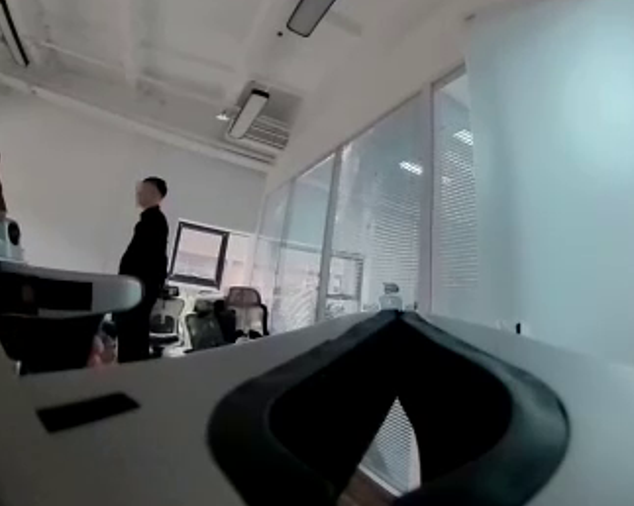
the spot at (328, 212) depth: 2.56 m.
closer one (the spot at (173, 210), the spot at (389, 24)): The spot at (389, 24).
camera-to-spot at (265, 134) distance: 4.22 m.
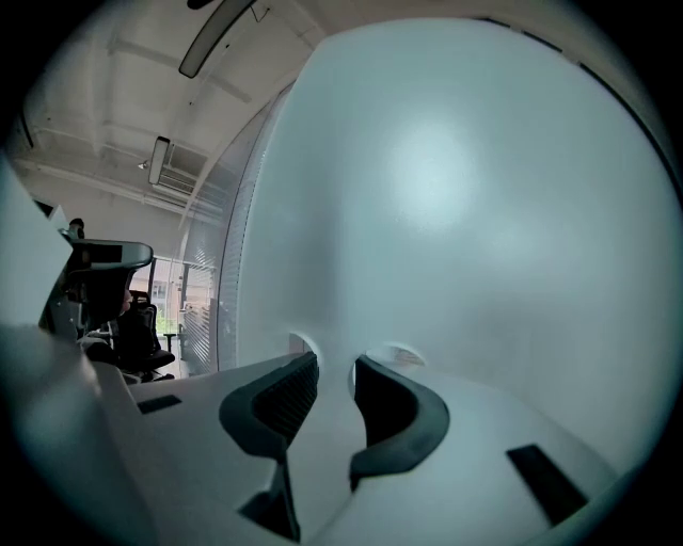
the spot at (257, 165) depth: 0.51 m.
closer one (the spot at (247, 215), the spot at (244, 177)): The spot at (247, 215).
camera-to-spot at (221, 292) distance: 0.47 m.
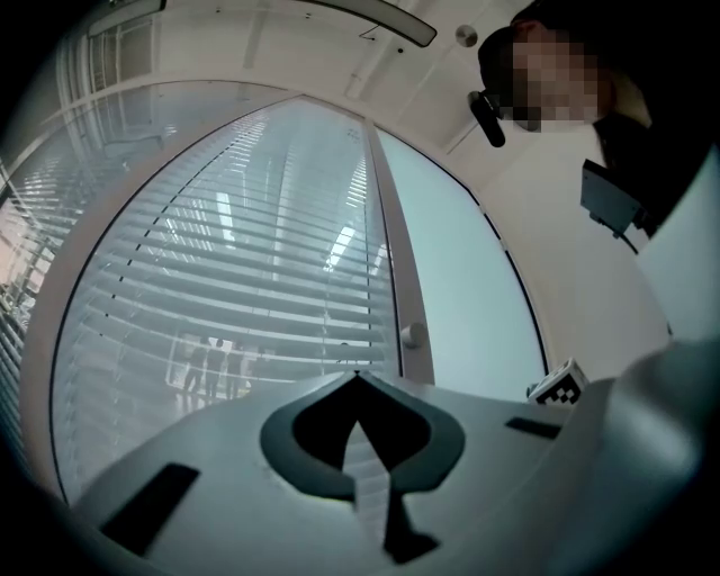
the spot at (366, 255) depth: 0.24 m.
closer one (the spot at (281, 203), the spot at (214, 341)): The spot at (214, 341).
camera-to-spot at (313, 176) distance: 0.28 m.
